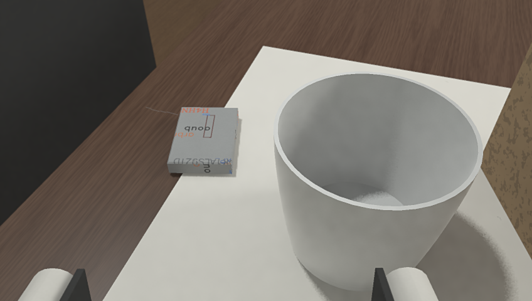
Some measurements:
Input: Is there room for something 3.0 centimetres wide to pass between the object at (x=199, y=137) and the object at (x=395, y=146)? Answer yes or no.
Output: yes
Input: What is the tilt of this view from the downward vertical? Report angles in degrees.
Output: 46
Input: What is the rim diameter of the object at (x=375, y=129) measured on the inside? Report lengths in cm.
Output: 8.3
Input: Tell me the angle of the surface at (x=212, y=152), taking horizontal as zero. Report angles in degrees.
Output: 0
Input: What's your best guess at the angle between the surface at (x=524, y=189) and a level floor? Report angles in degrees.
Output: 90
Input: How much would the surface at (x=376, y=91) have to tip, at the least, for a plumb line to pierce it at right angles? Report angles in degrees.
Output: 87
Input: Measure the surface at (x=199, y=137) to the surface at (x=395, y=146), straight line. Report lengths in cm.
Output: 11.8
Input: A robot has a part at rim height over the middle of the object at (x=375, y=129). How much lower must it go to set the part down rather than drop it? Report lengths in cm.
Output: 7.0
